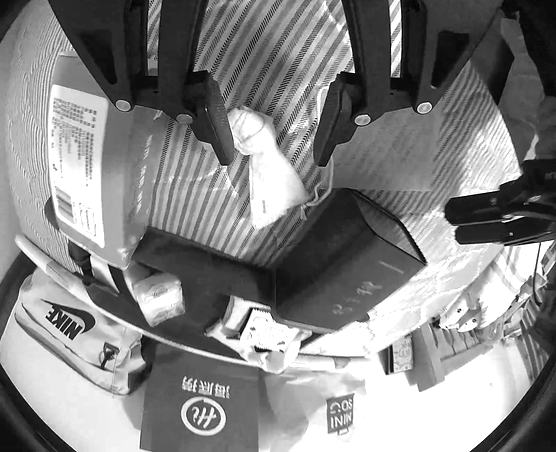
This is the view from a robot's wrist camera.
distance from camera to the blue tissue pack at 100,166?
0.093 m
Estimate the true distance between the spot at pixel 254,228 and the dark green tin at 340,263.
0.088 m
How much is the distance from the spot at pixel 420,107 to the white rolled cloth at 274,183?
0.109 m
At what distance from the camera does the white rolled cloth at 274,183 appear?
0.153 m
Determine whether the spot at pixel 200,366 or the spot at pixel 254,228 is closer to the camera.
the spot at pixel 254,228
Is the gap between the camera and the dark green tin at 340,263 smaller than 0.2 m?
yes
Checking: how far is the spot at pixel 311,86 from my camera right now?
0.124 m
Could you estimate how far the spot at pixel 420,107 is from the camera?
0.062 m
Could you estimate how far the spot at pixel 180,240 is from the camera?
0.196 m
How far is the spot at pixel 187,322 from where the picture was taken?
0.292 m
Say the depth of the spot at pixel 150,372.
0.278 m
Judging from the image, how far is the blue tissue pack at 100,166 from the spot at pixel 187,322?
0.284 m
